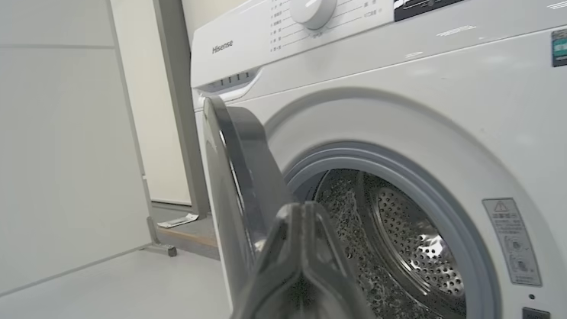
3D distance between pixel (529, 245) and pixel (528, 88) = 0.136 meters
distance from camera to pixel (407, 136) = 0.380 meters
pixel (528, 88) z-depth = 0.278 meters
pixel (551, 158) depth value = 0.278 meters
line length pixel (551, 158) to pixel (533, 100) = 0.047 meters
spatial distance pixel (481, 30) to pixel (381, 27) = 0.097 meters
